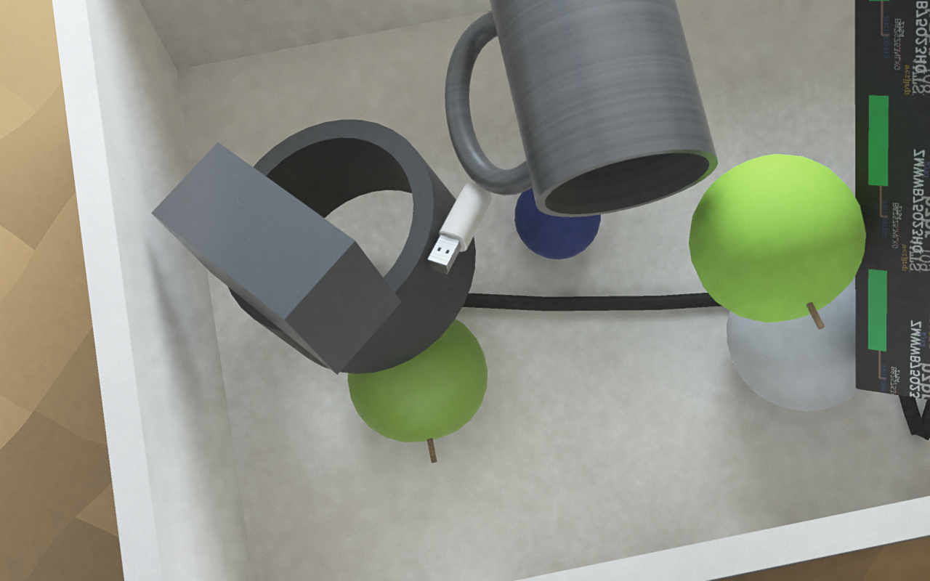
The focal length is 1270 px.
Comparing how far the plug near (460,226) and the spot at pixel (328,86) are from the camera, the farther is the spot at pixel (328,86).
The distance between the lens and the block near (279,256) is 17.3 in.
The z-distance from the camera to the spot at pixel (45,143) is 24.2 in.
The mug near (588,104) appears at a camera distance of 16.7 in.
